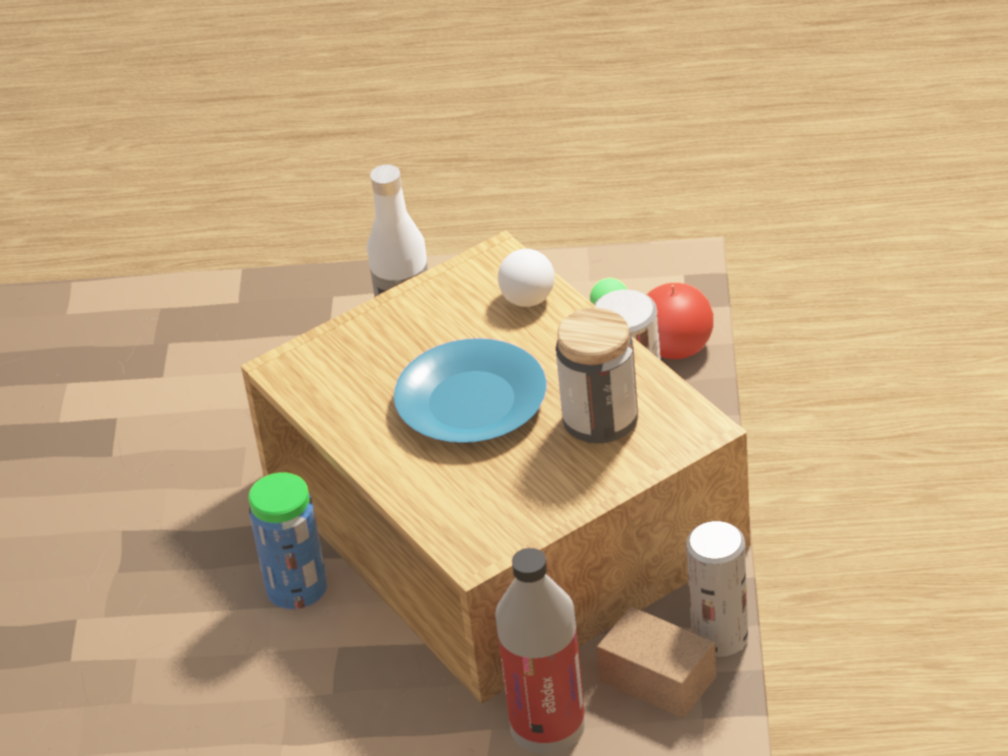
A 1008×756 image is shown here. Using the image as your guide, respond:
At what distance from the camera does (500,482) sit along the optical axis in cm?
250.7

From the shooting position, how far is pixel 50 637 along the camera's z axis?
261.9cm

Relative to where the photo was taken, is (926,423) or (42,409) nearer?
(42,409)

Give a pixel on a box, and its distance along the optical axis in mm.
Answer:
[657,661], 2462 mm

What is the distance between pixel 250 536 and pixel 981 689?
1.117 meters

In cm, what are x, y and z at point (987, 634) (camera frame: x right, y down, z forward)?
(61.8, 32.8, 344.9)

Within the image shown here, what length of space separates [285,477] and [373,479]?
0.303 ft

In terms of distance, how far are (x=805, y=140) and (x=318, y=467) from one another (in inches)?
67.04

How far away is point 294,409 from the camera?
2.606 metres

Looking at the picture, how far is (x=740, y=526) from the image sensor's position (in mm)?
2602

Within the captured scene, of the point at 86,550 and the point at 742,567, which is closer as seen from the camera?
the point at 742,567

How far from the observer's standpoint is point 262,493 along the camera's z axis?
2547 mm

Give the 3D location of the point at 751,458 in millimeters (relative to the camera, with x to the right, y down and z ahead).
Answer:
(342, 111, 3725)

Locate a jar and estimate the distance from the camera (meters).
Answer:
[597, 375], 2.468 meters

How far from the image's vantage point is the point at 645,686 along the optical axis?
8.129 feet

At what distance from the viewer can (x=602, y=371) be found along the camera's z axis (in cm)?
246.6

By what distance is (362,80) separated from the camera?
446.8 centimetres

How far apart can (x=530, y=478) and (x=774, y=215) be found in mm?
1687
